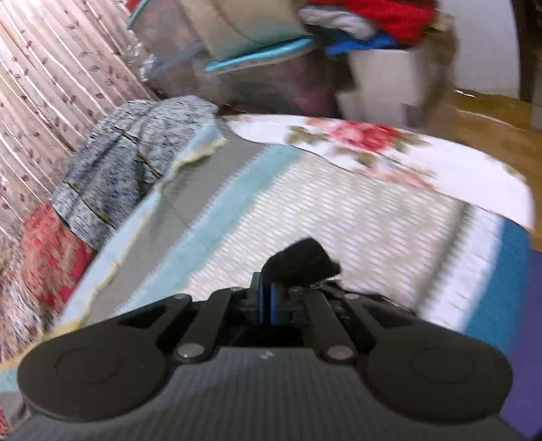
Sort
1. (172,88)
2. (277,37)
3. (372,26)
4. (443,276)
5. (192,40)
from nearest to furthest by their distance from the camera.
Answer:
(443,276) → (372,26) → (277,37) → (192,40) → (172,88)

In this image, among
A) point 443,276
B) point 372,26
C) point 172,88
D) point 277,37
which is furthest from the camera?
point 172,88

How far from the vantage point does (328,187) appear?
34.0 cm

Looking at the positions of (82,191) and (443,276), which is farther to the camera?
(82,191)

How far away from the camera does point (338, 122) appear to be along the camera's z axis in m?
0.440

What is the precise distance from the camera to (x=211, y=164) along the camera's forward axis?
0.553m

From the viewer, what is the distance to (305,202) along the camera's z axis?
1.125 ft

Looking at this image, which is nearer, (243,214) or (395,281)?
(395,281)

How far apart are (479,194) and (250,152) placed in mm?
415

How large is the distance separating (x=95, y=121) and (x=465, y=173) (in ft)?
4.780

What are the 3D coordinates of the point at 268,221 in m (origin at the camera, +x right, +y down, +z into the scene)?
(0.005, 0.006, 0.355)

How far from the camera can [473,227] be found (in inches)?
8.33

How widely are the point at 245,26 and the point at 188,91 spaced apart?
473mm

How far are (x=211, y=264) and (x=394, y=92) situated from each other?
1.456 ft

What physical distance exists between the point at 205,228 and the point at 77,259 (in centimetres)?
48.3

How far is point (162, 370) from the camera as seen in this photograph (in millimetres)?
46

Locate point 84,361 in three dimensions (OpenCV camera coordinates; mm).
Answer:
(-44, 36, 42)

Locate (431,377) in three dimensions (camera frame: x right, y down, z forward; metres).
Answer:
(0.038, 0.037, 0.040)

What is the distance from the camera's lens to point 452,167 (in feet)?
0.872

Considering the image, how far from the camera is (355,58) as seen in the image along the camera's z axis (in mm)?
371

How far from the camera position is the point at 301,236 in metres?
0.311

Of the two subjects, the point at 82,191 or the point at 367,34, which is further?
the point at 82,191

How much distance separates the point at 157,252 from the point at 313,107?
1.520ft
